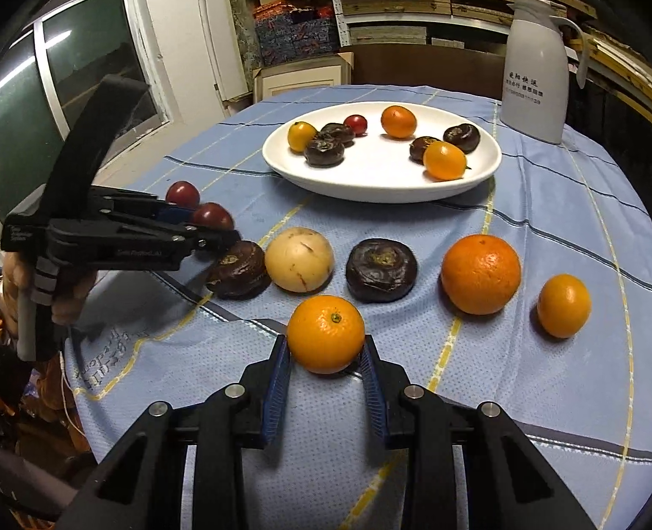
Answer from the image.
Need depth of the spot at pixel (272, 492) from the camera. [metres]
0.081
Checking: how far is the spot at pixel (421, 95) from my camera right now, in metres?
0.498
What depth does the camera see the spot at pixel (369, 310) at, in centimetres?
14.2
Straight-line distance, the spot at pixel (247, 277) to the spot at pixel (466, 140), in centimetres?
26.4
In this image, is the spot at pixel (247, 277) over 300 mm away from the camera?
Nope.
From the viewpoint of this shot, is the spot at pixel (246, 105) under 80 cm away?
Nope.
